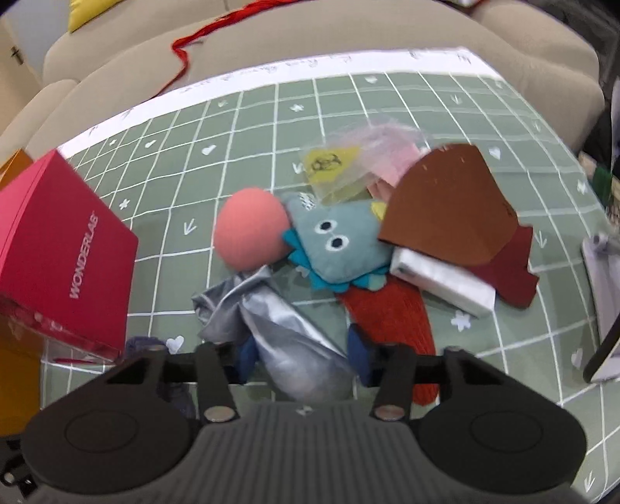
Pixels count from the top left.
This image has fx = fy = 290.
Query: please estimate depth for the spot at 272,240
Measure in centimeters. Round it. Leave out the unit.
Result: 16
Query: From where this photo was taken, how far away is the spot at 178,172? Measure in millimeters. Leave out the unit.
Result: 259
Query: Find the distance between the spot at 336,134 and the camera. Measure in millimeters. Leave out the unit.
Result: 249
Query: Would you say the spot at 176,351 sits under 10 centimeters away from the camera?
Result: no
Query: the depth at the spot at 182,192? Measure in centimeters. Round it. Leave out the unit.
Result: 24
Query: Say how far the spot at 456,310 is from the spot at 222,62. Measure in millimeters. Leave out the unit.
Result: 521
